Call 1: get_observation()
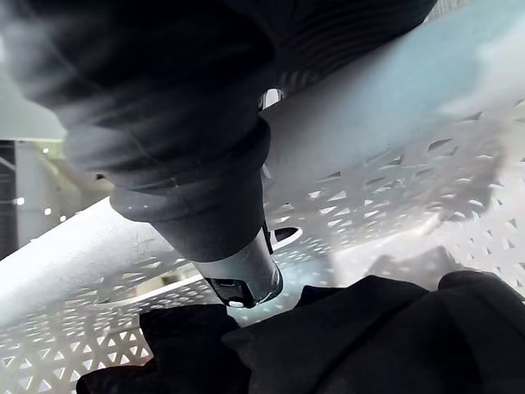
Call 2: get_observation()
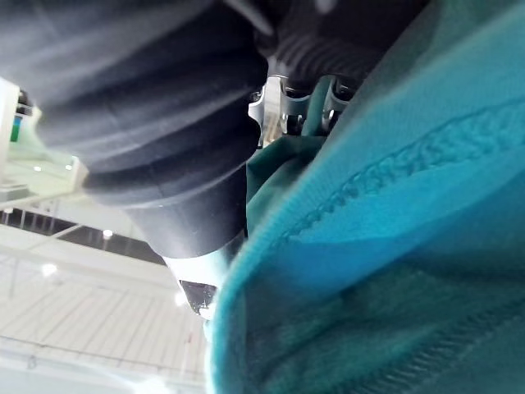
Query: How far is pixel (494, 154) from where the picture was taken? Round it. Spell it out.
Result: four centimetres
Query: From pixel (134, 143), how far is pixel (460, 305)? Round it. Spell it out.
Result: twelve centimetres
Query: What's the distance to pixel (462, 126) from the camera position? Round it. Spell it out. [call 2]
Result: five centimetres
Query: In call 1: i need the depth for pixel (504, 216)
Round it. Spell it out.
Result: fourteen centimetres
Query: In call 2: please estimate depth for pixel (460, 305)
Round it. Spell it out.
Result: ten centimetres
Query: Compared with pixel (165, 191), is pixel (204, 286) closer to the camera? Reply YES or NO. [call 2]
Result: NO
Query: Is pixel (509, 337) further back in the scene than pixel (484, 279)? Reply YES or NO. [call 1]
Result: NO
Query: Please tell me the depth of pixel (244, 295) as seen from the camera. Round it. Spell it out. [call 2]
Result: seven centimetres
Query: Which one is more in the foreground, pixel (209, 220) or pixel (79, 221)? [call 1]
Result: pixel (209, 220)
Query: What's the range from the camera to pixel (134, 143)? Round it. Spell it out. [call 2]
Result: five centimetres
